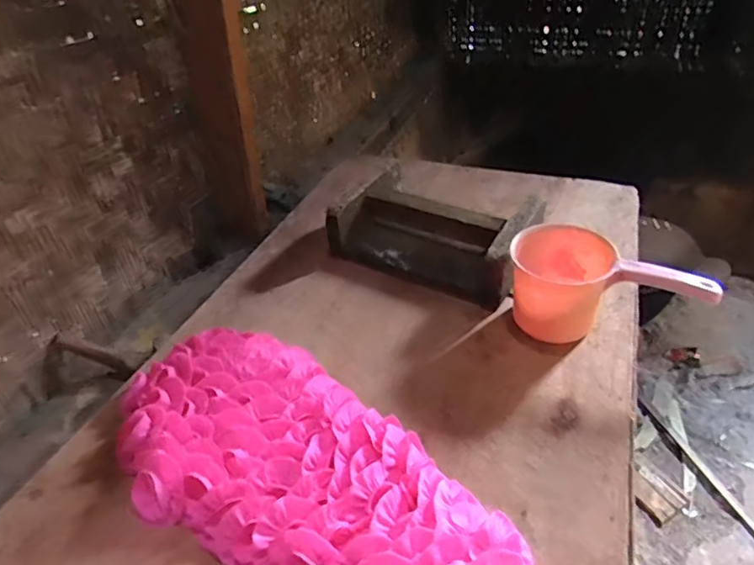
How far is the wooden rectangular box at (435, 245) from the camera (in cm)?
91.0
